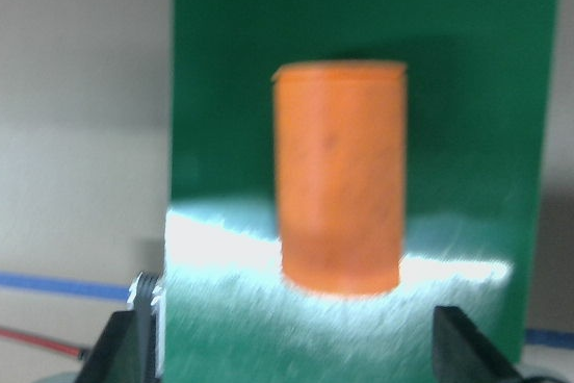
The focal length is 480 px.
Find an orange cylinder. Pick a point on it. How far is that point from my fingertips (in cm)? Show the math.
Where the fingertips would meet: pixel (281, 319), depth ~ 16.0 cm
Orange cylinder: pixel (339, 110), depth ~ 16.2 cm
Forward = object depth - fingertip depth = 16.2 - 16.0 = 0.2 cm
Right of the fingertips ~ 2.0 cm
Down from the fingertips ~ -6.9 cm
Distance = sqrt(forward**2 + right**2 + down**2) = sqrt(0.2**2 + 2.0**2 + (-6.9)**2) = 7.2 cm
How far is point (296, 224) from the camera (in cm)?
17.4
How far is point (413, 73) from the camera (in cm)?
18.8
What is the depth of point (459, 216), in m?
0.191
